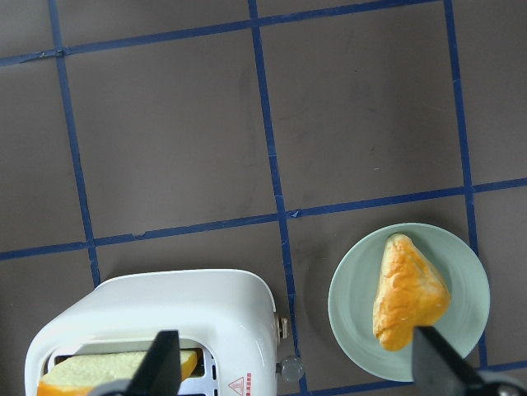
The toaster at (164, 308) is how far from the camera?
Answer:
35.1 centimeters
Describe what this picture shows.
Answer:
Seen from above, a tiled surface with dark blue lines holds a white toaster with something bread-like in its slot, a pale green plate with a golden-brown piece of food on it, and two dark, blurry gripper fingers at the bottom edge.
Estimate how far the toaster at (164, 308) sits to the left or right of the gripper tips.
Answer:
Left 10.6 centimeters
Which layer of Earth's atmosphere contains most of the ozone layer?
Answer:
Most of the ozone layer is in the stratosphere.
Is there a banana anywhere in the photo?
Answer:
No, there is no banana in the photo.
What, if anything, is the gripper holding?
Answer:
The gripper doesn't appear to be holding anything, as its fingers are spread wide apart.
